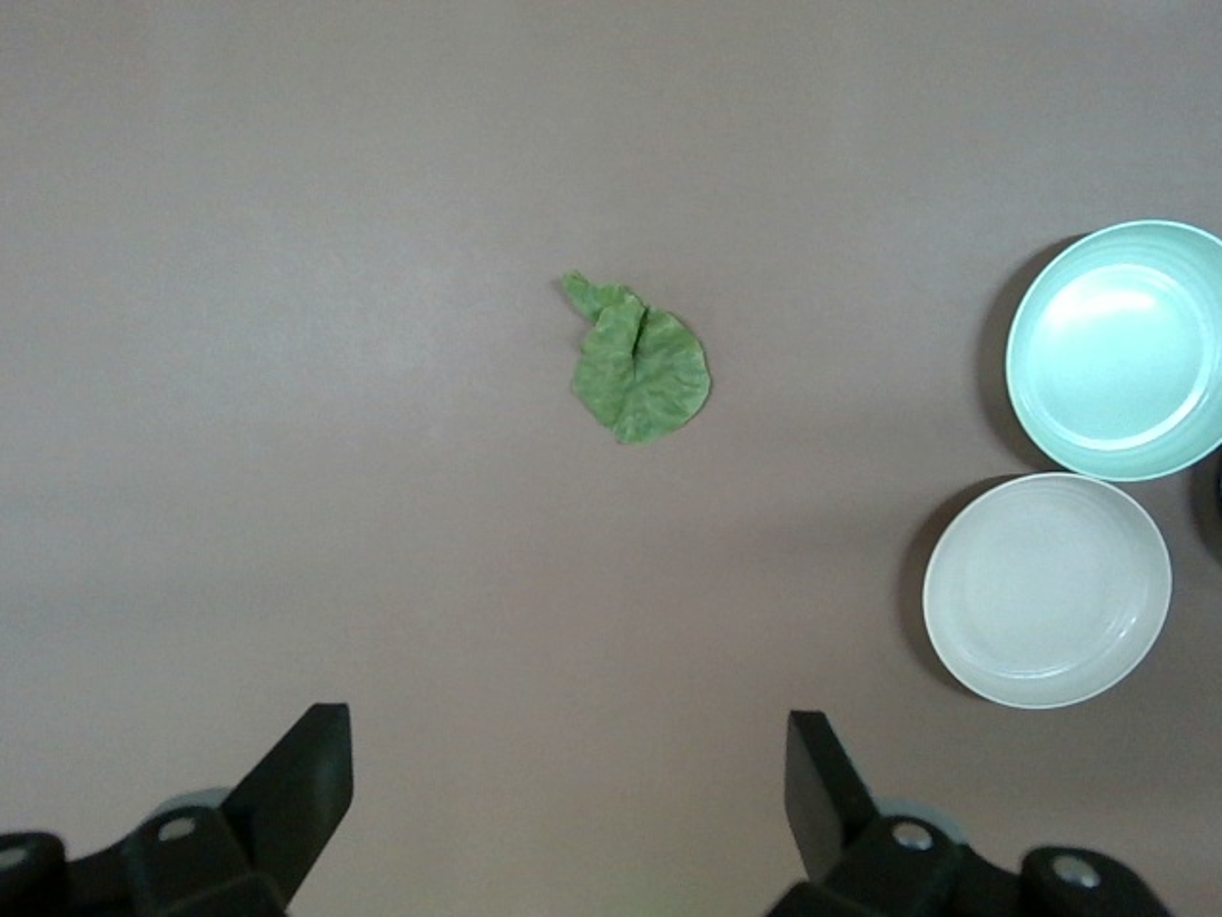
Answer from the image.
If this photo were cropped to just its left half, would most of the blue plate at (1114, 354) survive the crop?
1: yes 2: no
2
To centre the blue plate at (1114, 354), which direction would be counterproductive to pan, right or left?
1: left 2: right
1
